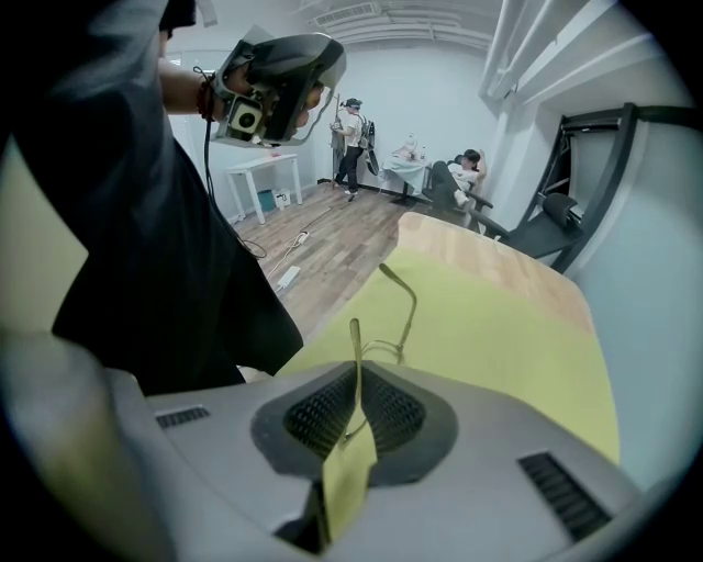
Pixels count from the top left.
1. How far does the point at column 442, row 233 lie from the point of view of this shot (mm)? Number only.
453
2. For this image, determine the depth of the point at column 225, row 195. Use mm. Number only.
1666
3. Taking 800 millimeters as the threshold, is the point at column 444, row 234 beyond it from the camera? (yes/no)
No.
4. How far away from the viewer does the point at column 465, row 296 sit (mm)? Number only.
284
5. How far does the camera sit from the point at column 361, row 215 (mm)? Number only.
2119
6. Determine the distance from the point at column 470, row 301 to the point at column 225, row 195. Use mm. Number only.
2610
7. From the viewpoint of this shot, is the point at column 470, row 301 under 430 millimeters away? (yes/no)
Yes.
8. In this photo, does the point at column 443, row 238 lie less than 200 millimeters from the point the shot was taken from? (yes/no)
No.
